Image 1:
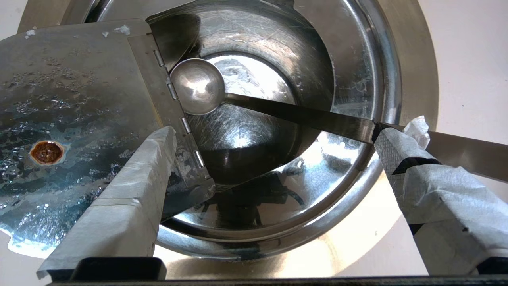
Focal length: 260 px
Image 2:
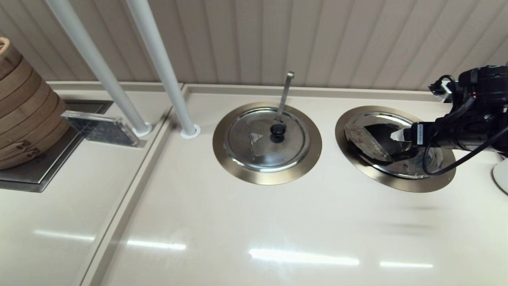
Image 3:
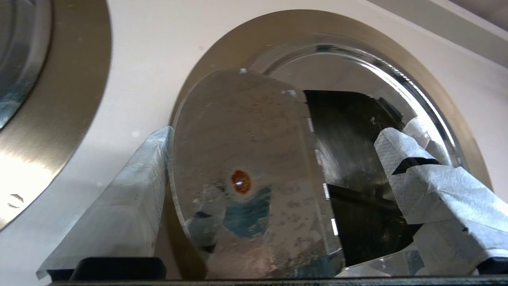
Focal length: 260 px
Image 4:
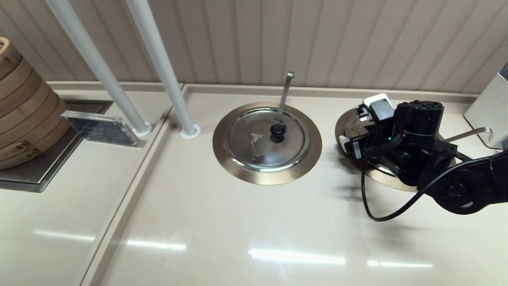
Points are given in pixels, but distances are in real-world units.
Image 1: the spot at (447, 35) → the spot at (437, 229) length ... 196 mm
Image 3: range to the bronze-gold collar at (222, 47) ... 200 mm
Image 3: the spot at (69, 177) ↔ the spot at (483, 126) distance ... 393 mm
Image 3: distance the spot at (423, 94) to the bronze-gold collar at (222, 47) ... 206 mm
